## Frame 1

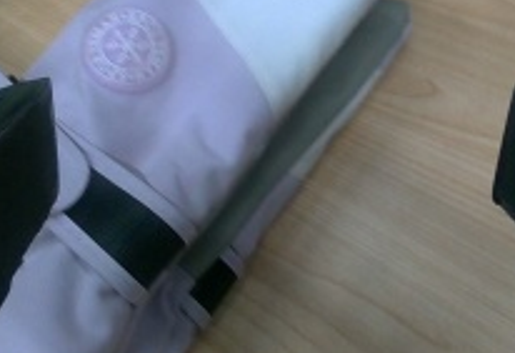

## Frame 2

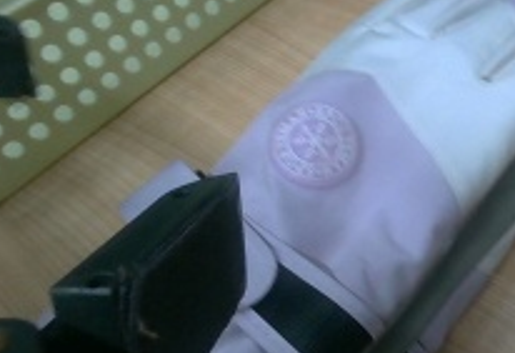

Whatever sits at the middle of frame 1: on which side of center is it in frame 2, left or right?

Right.

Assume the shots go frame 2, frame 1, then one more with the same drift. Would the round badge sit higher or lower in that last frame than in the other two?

Higher.

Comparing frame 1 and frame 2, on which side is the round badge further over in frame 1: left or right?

Left.

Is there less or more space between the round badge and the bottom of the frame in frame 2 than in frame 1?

Less.

